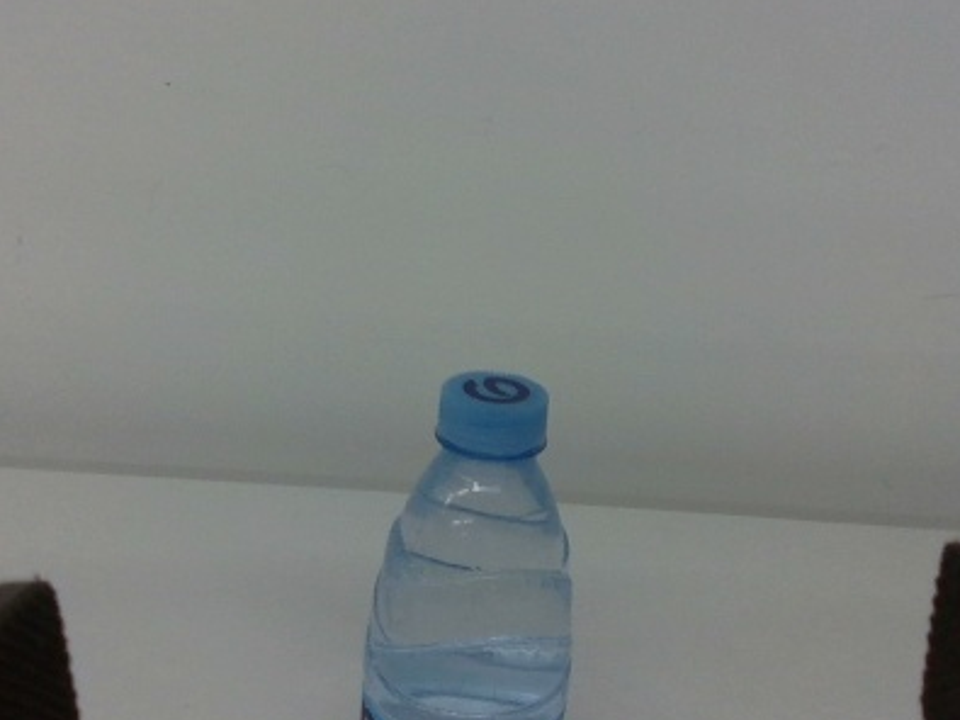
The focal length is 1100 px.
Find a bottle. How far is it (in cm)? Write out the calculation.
Location: (470, 609)
Edges: (376, 589), (570, 601)
Apparent size = √((570 − 376)² + (601 − 589)²) = 194 px
Actual size ≈ 6.4 cm
Distance from the camera = focal length × actual size ÷ apparent size = 1100 × 6.4 ÷ 194 = 36.3 cm
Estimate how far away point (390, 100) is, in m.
0.593
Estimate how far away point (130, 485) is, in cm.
60.7
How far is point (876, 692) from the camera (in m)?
0.492
